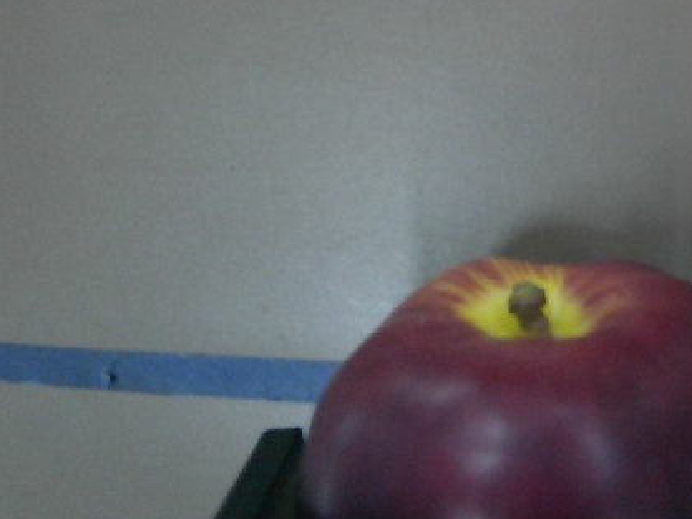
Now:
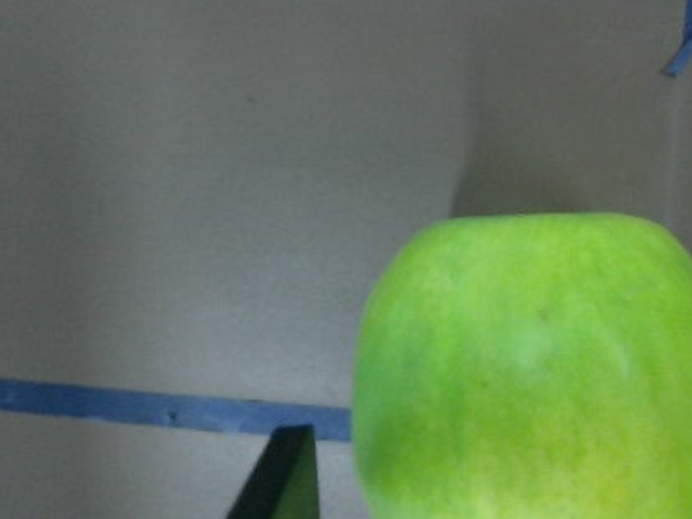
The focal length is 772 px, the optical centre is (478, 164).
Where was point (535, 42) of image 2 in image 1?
out of view
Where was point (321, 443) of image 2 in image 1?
[278, 405]
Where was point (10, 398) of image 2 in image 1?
out of view
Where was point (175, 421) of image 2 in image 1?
[115, 383]
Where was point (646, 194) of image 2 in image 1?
[653, 61]
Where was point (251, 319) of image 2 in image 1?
[194, 254]
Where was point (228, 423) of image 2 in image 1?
[173, 383]
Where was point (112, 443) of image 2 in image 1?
[50, 412]
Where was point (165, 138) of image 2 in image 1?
[96, 46]
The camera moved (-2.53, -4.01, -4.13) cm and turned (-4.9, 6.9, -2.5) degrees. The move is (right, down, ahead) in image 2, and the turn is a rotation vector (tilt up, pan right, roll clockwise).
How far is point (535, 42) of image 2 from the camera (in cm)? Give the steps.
In image 1: out of view, so can't triangulate
Estimated depth ≈ 19.3 cm
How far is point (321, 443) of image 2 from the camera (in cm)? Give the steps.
In image 1: (278, 405)
Lens distortion: small
With the camera's turn undone = (278, 405) rotated by (4.9, -6.9, 2.5) degrees = (172, 331)
Disparity in x = 172 - 321 = -149 px
Pixels from centre = 172 - 478 = -306 px
Depth = (focal length · move right - pixels from centre · move ahead) / disparity = (772 · (-2.53) - (-306) · (-4.13)) / (-149) = (-1953.16 - 1263.78) / (-149) = -3216.94 / (-149) = 21.6 cm
